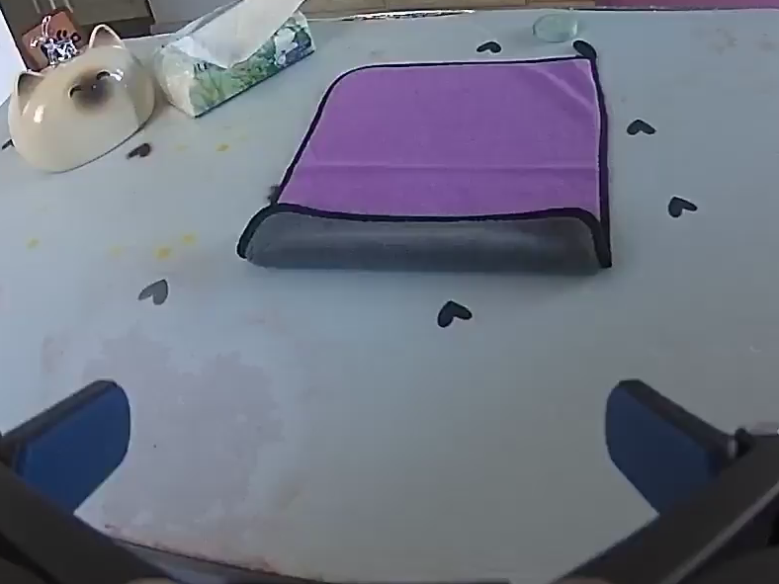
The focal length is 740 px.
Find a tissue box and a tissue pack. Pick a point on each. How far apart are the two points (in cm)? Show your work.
Tissue box: pixel (190, 83), depth: about 77.6 cm
Tissue pack: pixel (245, 42), depth: about 80.5 cm
Difference in the image plane: about 7.4 cm
Depth difference = 80.5 - 77.6 = 2.9 cm
Total distance = sqrt(difference in the image plane^2 + depth difference^2) = sqrt(7.4^2 + 2.9^2) = 7.9 cm
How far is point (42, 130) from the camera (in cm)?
74.6
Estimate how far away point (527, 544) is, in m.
0.384
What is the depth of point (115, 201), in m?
0.712
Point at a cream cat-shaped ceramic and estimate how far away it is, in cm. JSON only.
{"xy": [86, 105], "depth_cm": 74.8}
